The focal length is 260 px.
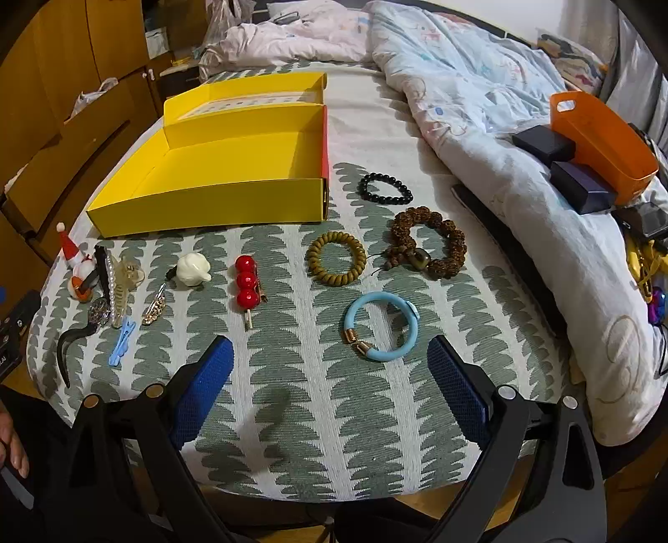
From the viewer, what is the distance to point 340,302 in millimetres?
234

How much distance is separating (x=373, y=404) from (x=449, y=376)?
0.375 ft

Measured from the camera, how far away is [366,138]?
0.408 meters

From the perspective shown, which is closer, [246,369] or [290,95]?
[246,369]

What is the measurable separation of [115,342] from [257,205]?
0.221m

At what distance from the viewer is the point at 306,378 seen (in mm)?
197

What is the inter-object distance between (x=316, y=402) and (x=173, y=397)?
141 millimetres

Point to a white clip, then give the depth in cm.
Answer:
(192, 269), 22.3 cm

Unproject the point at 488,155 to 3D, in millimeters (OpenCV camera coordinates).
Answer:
(217, -154, 280)

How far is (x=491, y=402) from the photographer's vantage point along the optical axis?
6.5 cm

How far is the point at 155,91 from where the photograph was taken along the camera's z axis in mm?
1123

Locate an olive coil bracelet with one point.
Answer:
(336,258)

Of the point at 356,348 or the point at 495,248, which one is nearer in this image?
the point at 356,348

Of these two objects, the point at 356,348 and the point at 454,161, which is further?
the point at 454,161

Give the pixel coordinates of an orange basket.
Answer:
(601, 138)

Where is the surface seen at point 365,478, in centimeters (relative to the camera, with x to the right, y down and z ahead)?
(2.9, 17.1, 15.9)

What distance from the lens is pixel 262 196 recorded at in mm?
241

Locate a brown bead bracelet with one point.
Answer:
(430, 244)

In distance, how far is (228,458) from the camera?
0.519ft

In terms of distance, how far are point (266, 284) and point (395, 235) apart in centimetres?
13.9

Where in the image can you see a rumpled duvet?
[479,125]

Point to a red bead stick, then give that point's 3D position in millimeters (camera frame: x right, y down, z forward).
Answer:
(246,284), at (-75, 14, 226)

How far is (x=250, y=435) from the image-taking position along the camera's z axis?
170 mm
